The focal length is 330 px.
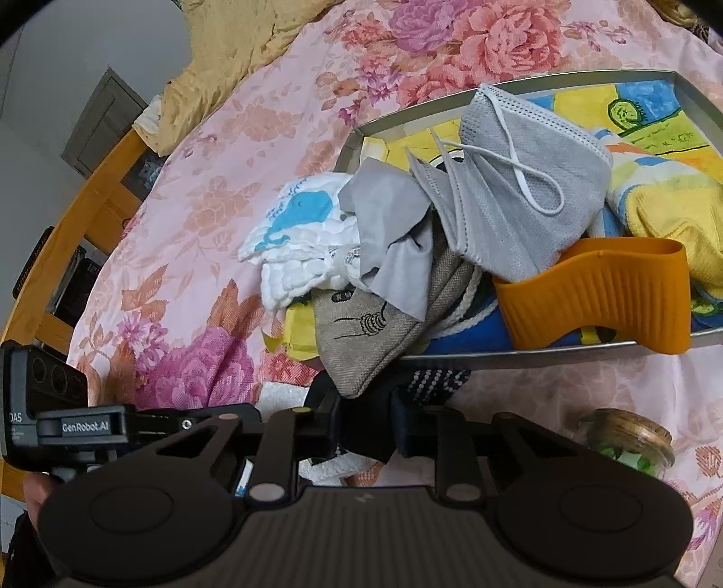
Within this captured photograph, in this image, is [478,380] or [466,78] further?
[466,78]

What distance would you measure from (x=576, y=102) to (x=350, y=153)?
8.77 inches

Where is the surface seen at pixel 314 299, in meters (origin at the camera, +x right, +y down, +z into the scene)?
(-0.031, -0.009, 0.200)

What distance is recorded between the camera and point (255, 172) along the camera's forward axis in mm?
336

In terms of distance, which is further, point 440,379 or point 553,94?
point 553,94

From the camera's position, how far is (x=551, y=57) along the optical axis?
9.56 inches

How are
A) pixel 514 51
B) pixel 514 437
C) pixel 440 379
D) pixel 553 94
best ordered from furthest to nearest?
1. pixel 514 51
2. pixel 553 94
3. pixel 440 379
4. pixel 514 437

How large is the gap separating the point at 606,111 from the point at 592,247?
0.204 m

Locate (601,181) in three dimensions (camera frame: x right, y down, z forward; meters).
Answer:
(0.110, -0.062, 0.120)

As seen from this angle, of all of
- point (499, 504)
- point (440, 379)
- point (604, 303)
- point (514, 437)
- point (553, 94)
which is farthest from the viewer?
point (553, 94)

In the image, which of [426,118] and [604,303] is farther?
[426,118]

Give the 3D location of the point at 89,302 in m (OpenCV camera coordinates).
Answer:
(-0.308, -0.013, 0.280)

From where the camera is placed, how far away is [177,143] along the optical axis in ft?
1.532

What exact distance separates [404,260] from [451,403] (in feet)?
0.270

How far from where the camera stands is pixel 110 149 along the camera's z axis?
122.1 cm

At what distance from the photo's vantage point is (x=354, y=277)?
181 millimetres

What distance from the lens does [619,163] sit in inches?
4.86

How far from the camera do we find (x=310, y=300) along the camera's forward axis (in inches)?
8.38

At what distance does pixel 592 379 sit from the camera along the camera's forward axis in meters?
0.140

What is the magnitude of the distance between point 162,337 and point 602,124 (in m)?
0.422

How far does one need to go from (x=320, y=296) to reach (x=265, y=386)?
0.262 feet

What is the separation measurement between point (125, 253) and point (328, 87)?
312mm

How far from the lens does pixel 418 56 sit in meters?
0.318
